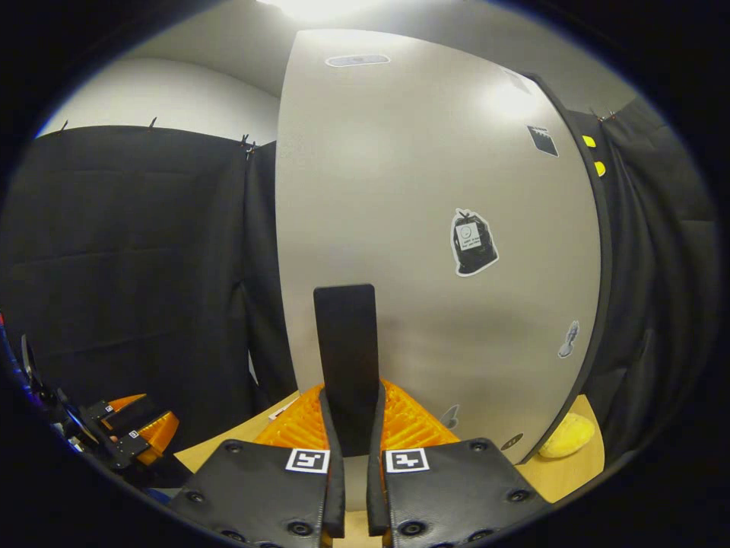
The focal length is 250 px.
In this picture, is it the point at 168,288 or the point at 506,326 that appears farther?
the point at 168,288

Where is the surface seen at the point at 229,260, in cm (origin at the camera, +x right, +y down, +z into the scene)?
(-66.4, -7.8, 105.3)

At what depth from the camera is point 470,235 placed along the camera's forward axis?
0.447ft

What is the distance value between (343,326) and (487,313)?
0.09 metres

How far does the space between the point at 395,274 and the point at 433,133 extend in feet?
0.37

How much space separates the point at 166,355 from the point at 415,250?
1.11 m

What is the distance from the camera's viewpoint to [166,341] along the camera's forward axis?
28.38 inches

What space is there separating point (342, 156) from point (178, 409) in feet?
4.14

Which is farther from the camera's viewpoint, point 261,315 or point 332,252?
point 261,315

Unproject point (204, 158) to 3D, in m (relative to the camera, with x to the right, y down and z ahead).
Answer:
(-0.767, -0.641, 0.849)

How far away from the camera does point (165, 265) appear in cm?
73.7

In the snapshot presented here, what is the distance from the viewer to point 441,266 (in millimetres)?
140

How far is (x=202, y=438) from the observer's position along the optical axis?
28.63 inches

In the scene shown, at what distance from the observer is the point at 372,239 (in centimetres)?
14.6

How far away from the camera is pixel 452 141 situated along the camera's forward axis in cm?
13.4

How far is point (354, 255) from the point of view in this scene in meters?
0.15

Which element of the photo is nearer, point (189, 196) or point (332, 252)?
point (332, 252)
